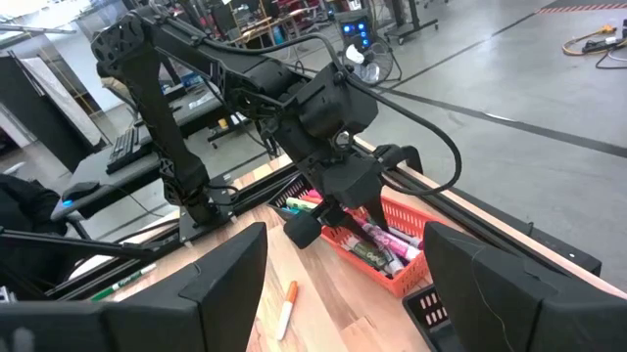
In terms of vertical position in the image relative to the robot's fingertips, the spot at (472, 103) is further up.
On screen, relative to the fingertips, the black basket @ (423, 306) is lower.
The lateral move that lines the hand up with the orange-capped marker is 5.5 centimetres to the left.
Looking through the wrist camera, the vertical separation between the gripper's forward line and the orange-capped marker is 28.2 centimetres down.
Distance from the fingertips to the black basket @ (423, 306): 28.6 centimetres.
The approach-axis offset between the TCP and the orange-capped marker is 22.8 centimetres.
